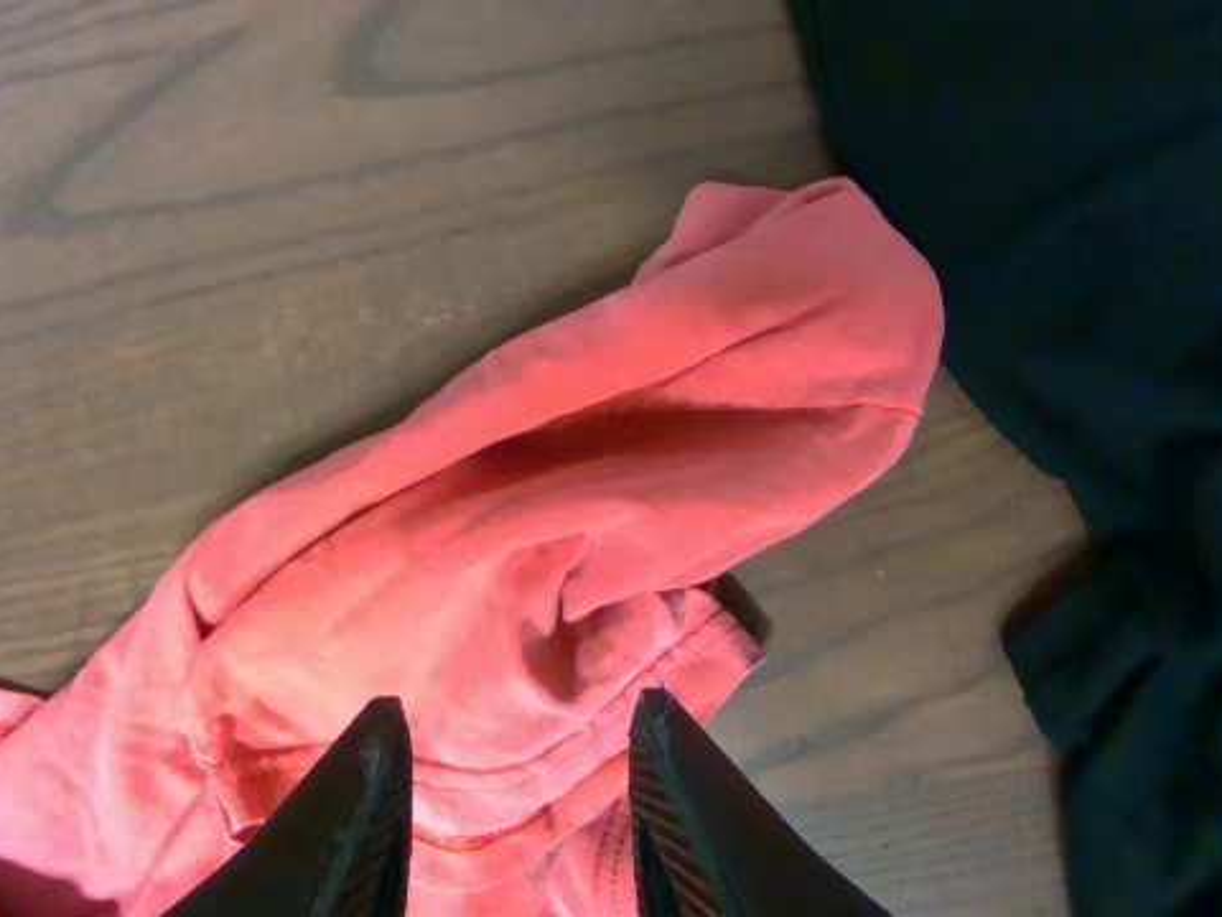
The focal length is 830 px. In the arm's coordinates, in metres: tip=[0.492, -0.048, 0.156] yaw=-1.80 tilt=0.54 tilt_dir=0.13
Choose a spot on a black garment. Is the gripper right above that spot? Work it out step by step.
Black garment: at (1085, 141)
Spot straight below the gripper: (622, 612)
Offset right in the picture ≈ 0.129 m
Offset up in the picture ≈ 0.133 m
Picture right, in the arm's axes = (cos(yaw), sin(yaw)) = (cos(-1.80), sin(-1.80)) = (-0.227, -0.974)
Picture up, in the arm's axes = (-sin(yaw), cos(yaw)) = (0.974, -0.227)
Move = offset right × picture right + offset up × picture up = 0.129 × (-0.227, -0.974) + 0.133 × (0.974, -0.227) = (0.100, -0.156) m
Target = tip + move = (0.492, -0.048) + (0.100, -0.156) = (0.592, -0.204) m
Length of the move = √(0.100² + (-0.156)²) = 0.185 m
Lined up (within 0.02 m)? 0.185 ≥ 0.02, so no
